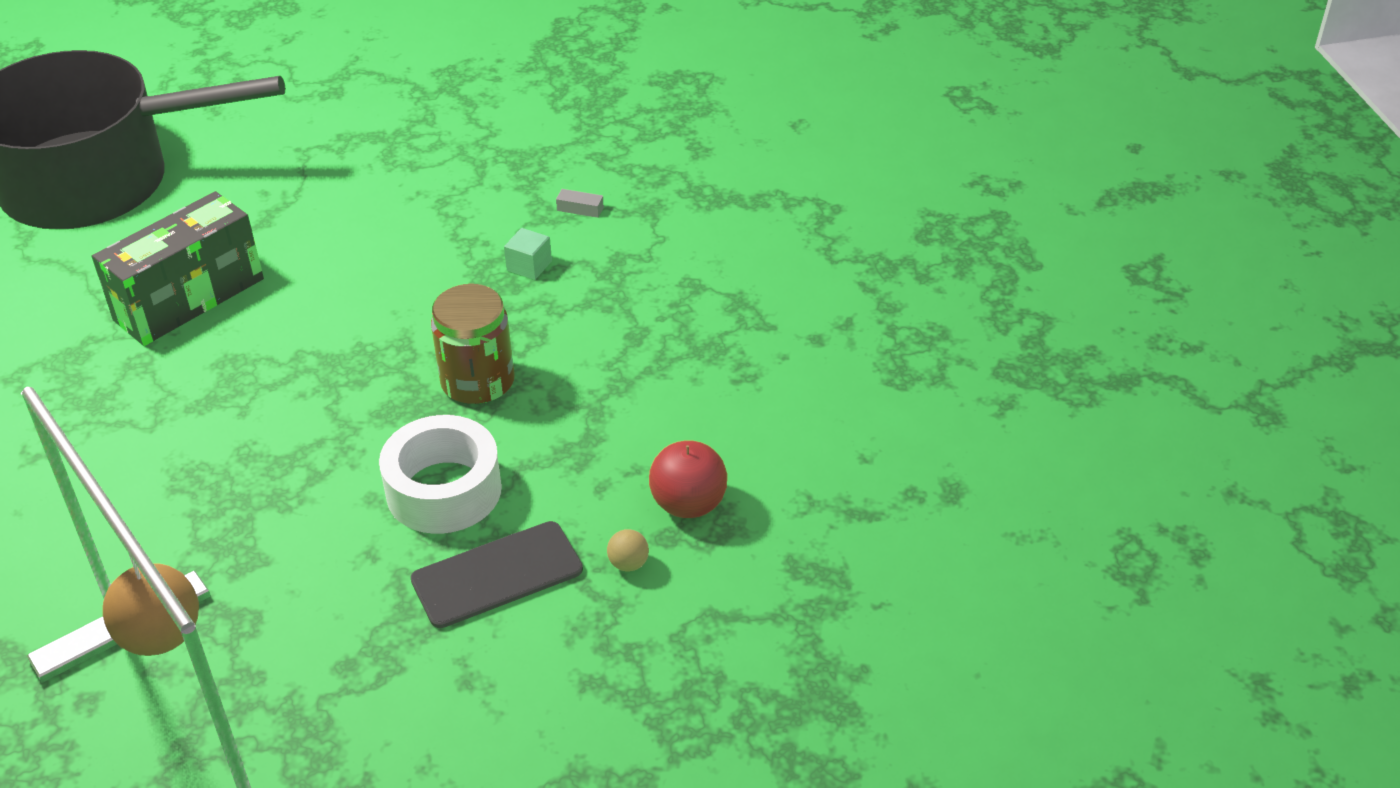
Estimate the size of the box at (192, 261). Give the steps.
True size ≈ 16.7 cm
Endpoints: (108, 305), (251, 231)
Size in pixels = √((251 - 108)² + (305 - 231)²) = 161 px
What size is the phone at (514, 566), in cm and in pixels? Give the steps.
True size ≈ 14.7 cm
Endpoints: (421, 602), (570, 545)
Size in pixels = √((570 - 421)² + (602 - 545)²) = 160 px
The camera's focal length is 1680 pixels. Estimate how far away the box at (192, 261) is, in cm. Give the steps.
Depth = focal length × true size / size in pixels = 1680 × 16.7 / 161 = 174.3 cm
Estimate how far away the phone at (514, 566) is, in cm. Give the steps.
Depth = focal length × true size / size in pixels = 1680 × 14.7 / 160 = 154.3 cm
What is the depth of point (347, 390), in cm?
173.1
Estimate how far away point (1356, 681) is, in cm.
145.5
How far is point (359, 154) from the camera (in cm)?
203.0
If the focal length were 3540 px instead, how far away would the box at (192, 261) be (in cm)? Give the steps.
Depth = focal length × true size / size in pixels = 3540 × 16.7 / 161 = 367.2 cm
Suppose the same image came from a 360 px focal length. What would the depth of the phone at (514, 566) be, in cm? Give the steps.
Depth = focal length × true size / size in pixels = 360 × 14.7 / 160 = 33.1 cm
